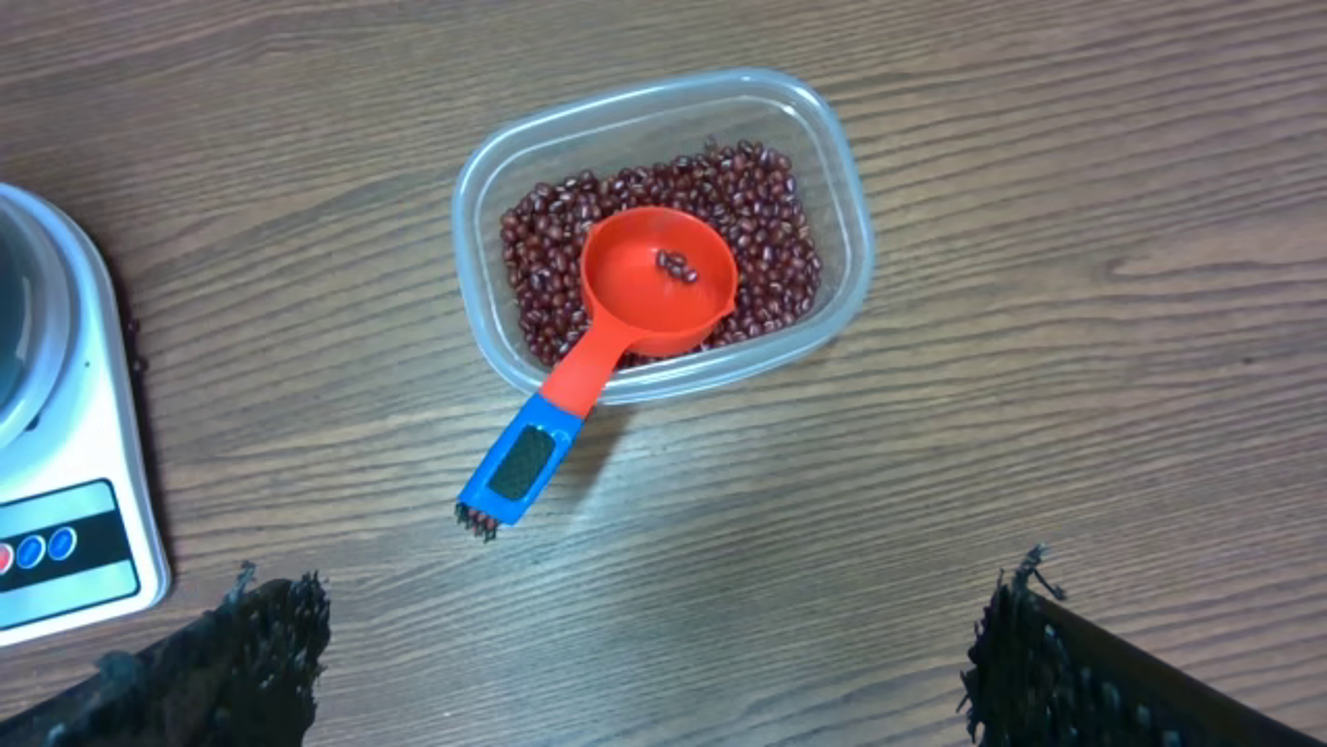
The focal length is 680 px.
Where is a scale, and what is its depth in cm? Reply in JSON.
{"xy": [86, 573], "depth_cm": 30.2}
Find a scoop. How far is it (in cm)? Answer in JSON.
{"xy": [656, 314], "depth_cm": 27.8}
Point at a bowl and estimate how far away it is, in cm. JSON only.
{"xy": [647, 123], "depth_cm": 27.9}
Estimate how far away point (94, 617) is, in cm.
30.3
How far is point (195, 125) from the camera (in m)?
0.343
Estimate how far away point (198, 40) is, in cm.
34.8
